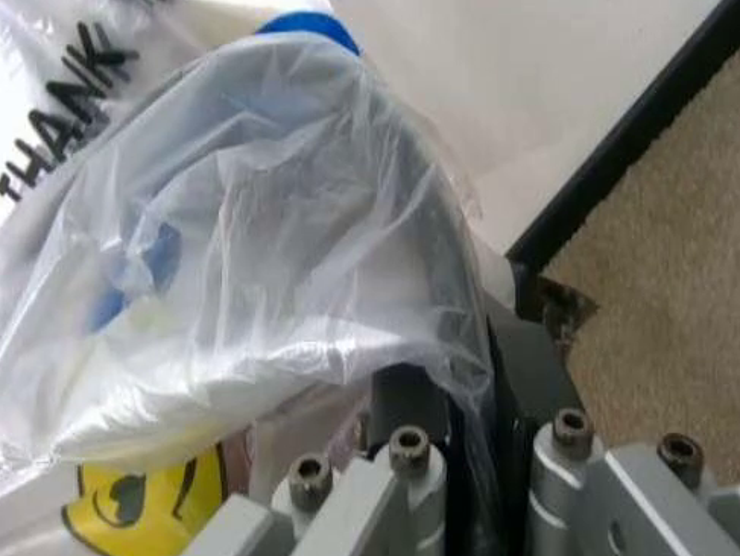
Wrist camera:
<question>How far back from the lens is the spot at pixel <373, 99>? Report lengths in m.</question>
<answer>0.113m.</answer>
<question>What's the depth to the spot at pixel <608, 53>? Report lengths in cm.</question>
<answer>47.8cm.</answer>
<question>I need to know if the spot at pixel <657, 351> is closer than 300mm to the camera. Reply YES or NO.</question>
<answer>NO.</answer>
